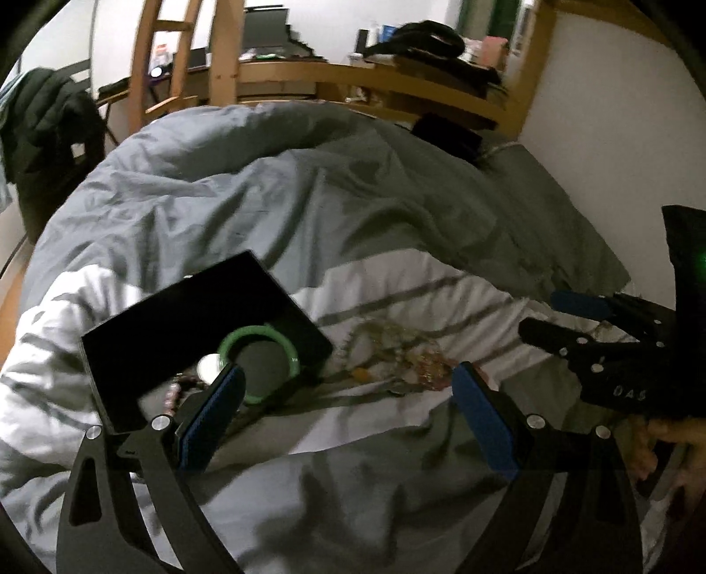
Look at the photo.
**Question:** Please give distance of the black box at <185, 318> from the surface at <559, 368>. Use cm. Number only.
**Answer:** 37.8

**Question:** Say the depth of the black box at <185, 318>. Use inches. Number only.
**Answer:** 8.3

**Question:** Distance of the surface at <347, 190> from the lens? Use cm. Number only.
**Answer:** 38.9

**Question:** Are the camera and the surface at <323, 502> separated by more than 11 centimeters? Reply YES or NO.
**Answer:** YES

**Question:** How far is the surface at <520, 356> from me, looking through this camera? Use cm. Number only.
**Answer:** 23.9

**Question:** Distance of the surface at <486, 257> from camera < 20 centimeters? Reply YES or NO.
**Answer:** NO

